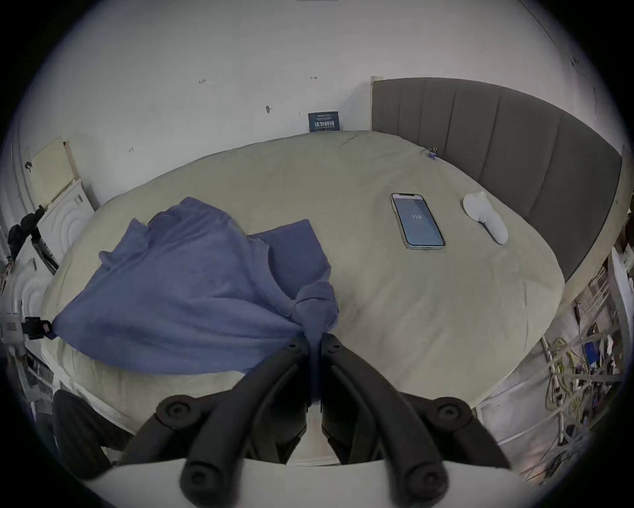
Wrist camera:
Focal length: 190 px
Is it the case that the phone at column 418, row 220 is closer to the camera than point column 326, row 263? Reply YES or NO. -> NO
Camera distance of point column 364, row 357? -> 0.165 m
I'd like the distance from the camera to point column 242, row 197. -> 0.395 m
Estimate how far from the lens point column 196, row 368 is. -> 0.154 m
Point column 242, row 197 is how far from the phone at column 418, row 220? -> 0.369 m
